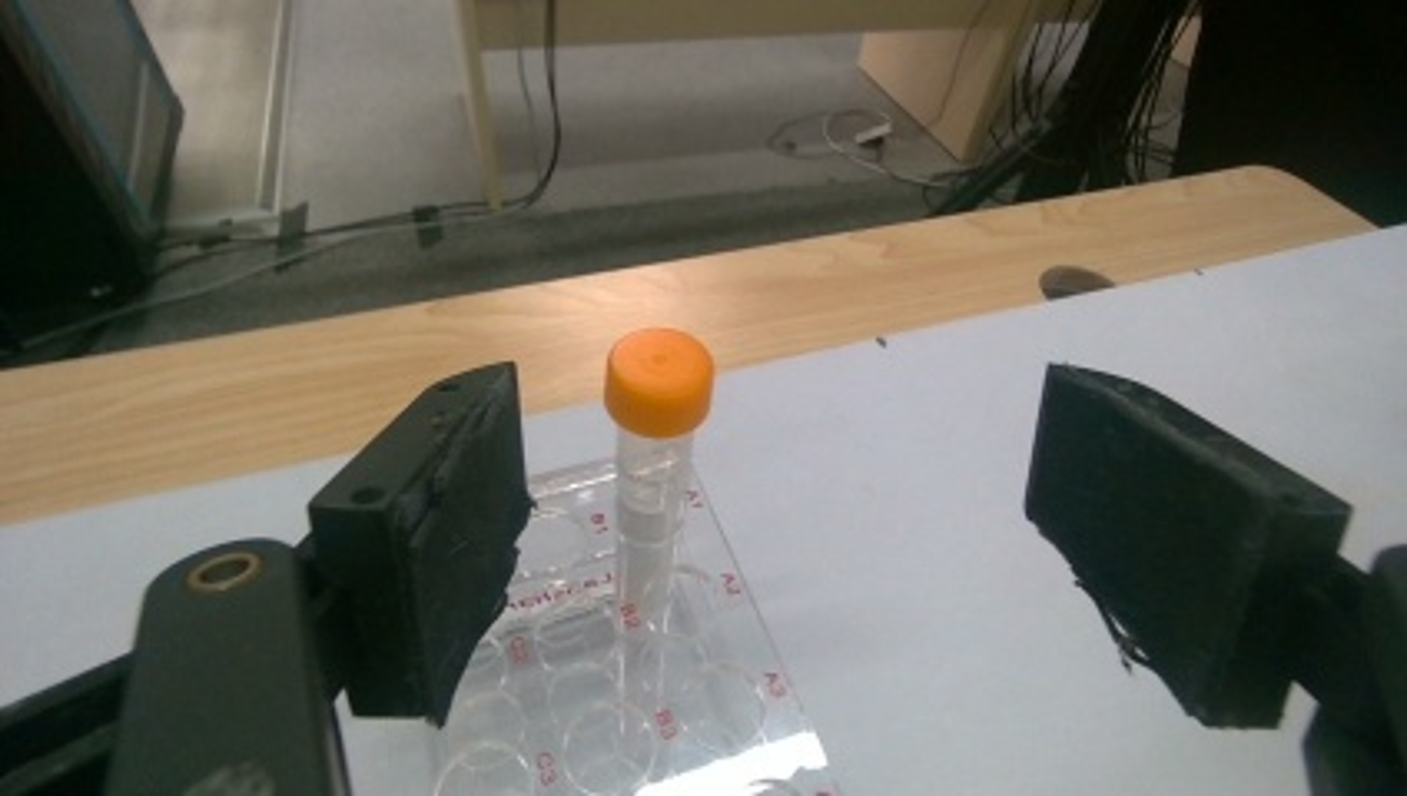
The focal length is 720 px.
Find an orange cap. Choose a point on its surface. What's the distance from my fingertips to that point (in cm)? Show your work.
Where the fingertips would meet: pixel (768, 438), depth ~ 11.2 cm
Orange cap: pixel (662, 359), depth ~ 13.8 cm
Ahead = object depth - fingertip depth = 13.8 - 11.2 = 2.6 cm
Right of the fingertips ~ -1.8 cm
Down from the fingertips ~ -1.4 cm
Distance = sqrt(ahead**2 + right**2 + down**2) = sqrt(2.6**2 + (-1.8)**2 + (-1.4)**2) = 3.5 cm
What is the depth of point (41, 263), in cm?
110.1
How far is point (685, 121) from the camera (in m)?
1.859
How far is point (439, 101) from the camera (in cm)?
183.7
